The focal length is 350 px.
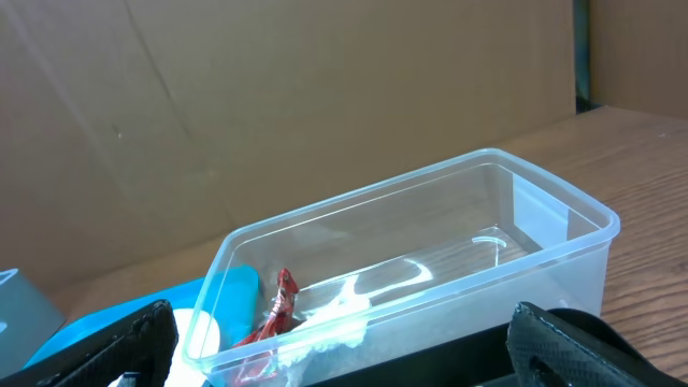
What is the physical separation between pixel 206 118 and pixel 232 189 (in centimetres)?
12.9

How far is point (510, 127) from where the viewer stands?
64.7cm

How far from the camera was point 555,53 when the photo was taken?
607 mm

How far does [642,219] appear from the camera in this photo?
361mm

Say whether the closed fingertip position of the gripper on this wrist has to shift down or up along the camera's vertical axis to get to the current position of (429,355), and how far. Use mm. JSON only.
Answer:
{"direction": "down", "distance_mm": 86}

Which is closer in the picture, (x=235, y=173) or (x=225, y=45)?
(x=225, y=45)

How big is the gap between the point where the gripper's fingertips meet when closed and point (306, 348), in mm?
174

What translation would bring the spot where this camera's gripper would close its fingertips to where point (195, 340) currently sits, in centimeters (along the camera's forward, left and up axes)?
(16.0, 10.7, -7.4)

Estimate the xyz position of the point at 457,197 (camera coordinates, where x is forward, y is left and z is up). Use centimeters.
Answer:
(40.7, -13.6, -0.6)

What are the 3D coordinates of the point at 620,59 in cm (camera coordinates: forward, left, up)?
(58.4, -47.3, 22.4)

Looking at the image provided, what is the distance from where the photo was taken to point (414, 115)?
611 millimetres

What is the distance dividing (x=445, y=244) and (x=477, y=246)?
0.037 m

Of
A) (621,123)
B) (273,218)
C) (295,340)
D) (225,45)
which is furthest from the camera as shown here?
(621,123)

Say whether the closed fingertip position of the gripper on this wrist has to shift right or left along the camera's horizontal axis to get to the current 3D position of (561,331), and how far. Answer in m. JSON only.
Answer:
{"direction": "right", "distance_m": 0.047}

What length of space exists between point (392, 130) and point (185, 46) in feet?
1.166

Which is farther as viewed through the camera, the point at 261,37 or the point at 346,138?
the point at 346,138

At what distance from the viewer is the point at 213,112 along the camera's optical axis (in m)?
0.559

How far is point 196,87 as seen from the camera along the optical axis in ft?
1.775

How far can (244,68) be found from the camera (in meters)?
0.541

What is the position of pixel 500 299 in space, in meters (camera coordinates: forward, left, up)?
(0.250, -0.115, -0.077)

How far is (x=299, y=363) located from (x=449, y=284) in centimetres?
12.5

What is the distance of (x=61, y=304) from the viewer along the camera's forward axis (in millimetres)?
588

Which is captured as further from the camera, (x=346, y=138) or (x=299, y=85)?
(x=346, y=138)

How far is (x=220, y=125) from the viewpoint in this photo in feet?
1.867

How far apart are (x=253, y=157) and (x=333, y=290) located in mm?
294

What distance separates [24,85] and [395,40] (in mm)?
559

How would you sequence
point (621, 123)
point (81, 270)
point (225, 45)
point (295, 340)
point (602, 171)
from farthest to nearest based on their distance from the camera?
point (81, 270)
point (621, 123)
point (225, 45)
point (602, 171)
point (295, 340)
